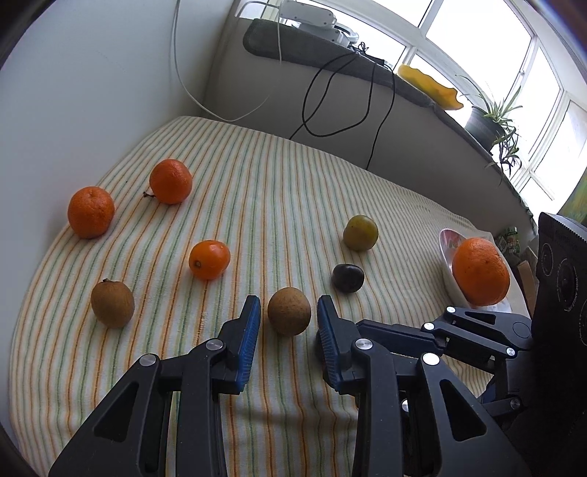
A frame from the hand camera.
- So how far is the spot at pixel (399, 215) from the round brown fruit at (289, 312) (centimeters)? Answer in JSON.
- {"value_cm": 24.4}
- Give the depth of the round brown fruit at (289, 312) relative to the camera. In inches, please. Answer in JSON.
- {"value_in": 4.6}
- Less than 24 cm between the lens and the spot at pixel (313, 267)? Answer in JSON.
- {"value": true}
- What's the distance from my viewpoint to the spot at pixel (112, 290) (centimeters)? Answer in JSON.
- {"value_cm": 8.7}
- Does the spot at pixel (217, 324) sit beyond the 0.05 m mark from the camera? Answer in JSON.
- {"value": true}
